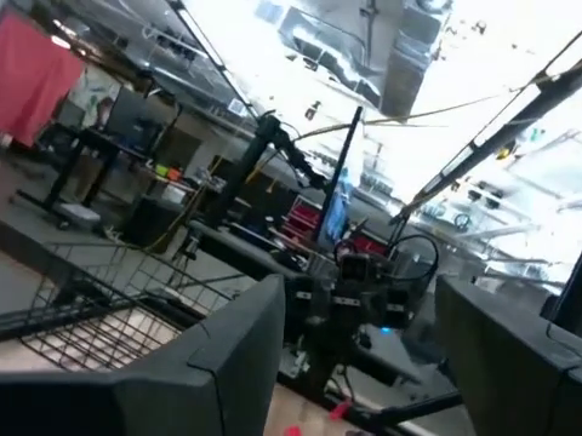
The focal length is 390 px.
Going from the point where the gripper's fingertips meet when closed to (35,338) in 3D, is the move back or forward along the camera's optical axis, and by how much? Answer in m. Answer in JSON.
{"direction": "forward", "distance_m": 0.414}

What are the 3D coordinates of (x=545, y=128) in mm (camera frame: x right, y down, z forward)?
(2443, -859, 3560)

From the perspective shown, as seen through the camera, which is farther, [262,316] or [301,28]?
[301,28]

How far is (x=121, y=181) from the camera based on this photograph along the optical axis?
4943 mm

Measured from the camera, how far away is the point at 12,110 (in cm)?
527.7

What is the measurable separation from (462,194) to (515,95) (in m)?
1.577

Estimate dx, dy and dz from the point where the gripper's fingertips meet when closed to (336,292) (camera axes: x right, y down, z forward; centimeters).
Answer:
(5.4, 10.0, 52.1)

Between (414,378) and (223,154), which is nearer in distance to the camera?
(414,378)

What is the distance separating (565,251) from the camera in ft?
13.252

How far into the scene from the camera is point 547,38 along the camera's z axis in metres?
2.745

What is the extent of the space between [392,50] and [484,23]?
2.712ft

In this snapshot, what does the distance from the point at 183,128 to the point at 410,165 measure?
2942 mm

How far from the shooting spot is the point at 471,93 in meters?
3.692

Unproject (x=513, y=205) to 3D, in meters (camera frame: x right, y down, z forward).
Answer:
(2.676, -0.153, 4.490)

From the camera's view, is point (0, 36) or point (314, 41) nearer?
point (314, 41)

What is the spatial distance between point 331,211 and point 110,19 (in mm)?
5637

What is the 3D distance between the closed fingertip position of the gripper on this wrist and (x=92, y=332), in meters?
0.601

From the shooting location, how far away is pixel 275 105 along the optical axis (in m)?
4.814

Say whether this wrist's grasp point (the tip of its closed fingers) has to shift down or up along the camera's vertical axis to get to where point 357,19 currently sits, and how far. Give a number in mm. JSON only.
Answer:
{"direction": "up", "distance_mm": 1846}

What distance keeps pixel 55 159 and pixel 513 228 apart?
5.815 meters

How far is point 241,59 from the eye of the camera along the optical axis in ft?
15.542

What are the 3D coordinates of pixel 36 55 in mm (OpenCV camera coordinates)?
(-3220, -2077, 5290)

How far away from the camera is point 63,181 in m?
4.240

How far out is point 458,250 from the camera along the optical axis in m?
4.703

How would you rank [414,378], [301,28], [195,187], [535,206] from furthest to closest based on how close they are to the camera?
[195,187] > [535,206] > [301,28] > [414,378]

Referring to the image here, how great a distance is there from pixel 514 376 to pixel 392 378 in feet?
3.585

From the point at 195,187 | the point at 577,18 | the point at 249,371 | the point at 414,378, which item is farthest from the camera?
the point at 195,187
